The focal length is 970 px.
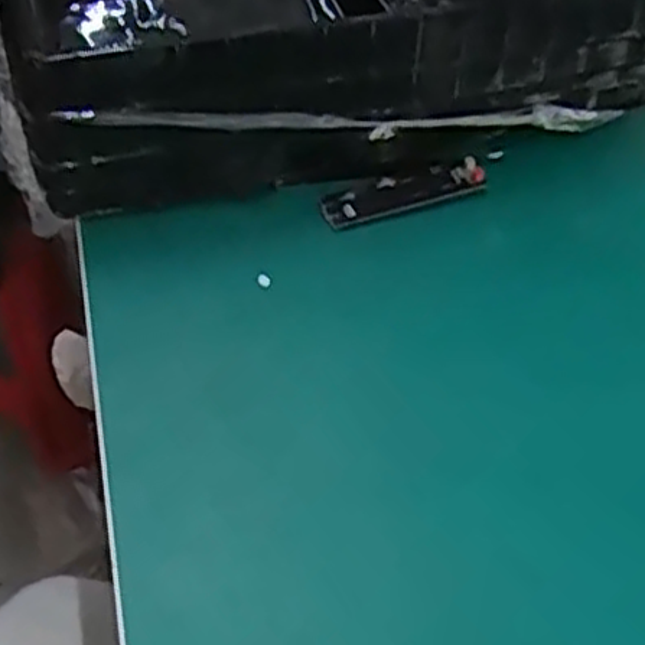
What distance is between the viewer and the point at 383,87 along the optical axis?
50.6 cm

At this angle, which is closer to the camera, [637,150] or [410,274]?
[410,274]

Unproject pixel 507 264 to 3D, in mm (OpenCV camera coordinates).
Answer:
(95, -30, 518)

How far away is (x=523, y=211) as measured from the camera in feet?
1.77

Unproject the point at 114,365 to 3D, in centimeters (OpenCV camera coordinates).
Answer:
(-9.9, 2.1, 45.7)

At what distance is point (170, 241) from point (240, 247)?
3.8 centimetres

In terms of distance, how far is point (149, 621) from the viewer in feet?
1.25

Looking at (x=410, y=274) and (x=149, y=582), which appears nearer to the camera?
(x=149, y=582)

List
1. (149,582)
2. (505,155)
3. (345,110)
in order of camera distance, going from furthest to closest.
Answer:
(505,155), (345,110), (149,582)

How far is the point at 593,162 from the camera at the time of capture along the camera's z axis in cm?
56.9

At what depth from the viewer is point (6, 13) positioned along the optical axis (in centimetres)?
52.4

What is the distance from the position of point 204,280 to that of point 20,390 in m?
0.71

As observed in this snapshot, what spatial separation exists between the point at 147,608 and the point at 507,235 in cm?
27.2

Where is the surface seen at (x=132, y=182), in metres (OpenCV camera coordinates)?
(-0.100, -0.074, 0.504)

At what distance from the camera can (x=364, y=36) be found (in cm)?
48.1

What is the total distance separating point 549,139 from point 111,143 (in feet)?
0.84

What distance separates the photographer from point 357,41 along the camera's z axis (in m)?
0.48

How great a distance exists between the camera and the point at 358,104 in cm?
50.7

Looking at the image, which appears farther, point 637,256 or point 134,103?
point 637,256

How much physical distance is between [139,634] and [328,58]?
28.1 cm

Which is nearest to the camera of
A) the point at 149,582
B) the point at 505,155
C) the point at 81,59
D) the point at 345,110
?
the point at 149,582

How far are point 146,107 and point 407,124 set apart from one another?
0.15 metres

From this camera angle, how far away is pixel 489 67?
52.8cm
